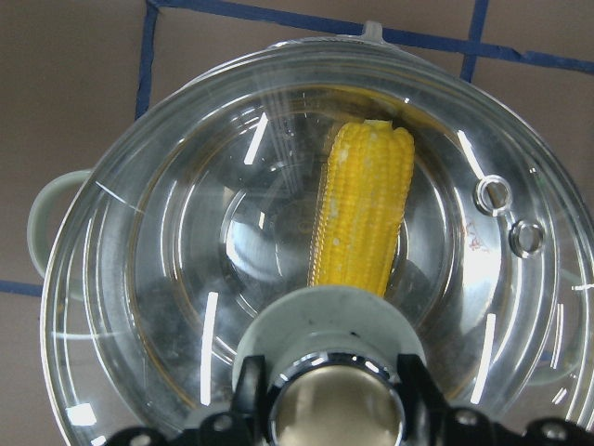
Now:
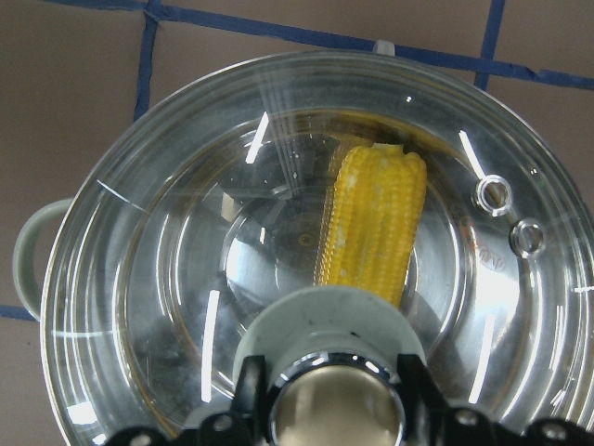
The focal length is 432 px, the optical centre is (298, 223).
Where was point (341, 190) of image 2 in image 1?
[333, 164]
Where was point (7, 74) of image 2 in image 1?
[15, 60]
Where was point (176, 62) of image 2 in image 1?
[177, 47]
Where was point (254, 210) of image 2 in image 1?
[253, 186]
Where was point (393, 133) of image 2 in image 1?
[383, 108]
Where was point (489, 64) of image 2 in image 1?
[477, 46]
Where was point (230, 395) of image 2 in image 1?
[231, 360]
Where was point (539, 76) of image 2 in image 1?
[525, 57]
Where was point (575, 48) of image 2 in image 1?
[560, 31]
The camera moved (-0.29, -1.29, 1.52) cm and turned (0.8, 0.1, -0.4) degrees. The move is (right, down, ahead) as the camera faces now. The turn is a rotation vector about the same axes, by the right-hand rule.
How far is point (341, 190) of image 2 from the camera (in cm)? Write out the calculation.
Match in image 1: (333, 164)
Lens distortion: small
Corrected for the turn = (333, 164) rotated by (-0.8, -0.1, 0.4) degrees = (333, 170)
Shift in y = 170 - 190 = -20 px
Pixels from centre = 170 - 223 = -53 px
Depth = (focal length × move down - pixels from centre × move ahead) / shift = (432 × (-1.29) - (-53) × 1.52) / (-20) = (-557.28 - (-80.56)) / (-20) = -476.72 / (-20) = 23.8 cm
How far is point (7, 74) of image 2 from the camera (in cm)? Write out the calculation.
Match in image 1: (15, 60)
Lens distortion: small
Corrected for the turn = (15, 60) rotated by (-0.8, -0.1, 0.4) degrees = (17, 65)
Shift in x = 17 - 7 = 10 px
Pixels from centre = 17 - 298 = -281 px
Depth = (focal length × move right - pixels from centre × move ahead) / shift = (432 × (-0.29) - (-281) × 1.52) / 10 = (-125.28 - (-427.12)) / 10 = 301.84 / 10 = 30.2 cm
